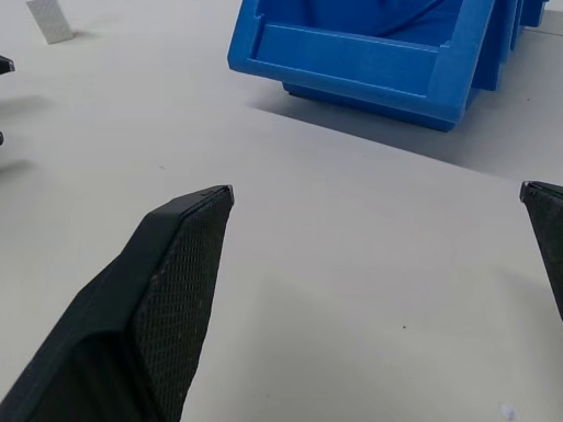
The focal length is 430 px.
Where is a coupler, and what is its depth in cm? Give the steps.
Position in the image: (51, 18)
Edges: (37, 23), (62, 11)
Size in pixels = √((62 - 37)² + (23 - 11)²) = 28 px
True size ≈ 2.0 cm
Depth = focal length × true size / size in pixels = 430 × 2.0 / 28 = 30.7 cm
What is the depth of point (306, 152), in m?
0.201
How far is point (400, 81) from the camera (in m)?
0.176
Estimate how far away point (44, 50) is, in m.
0.327
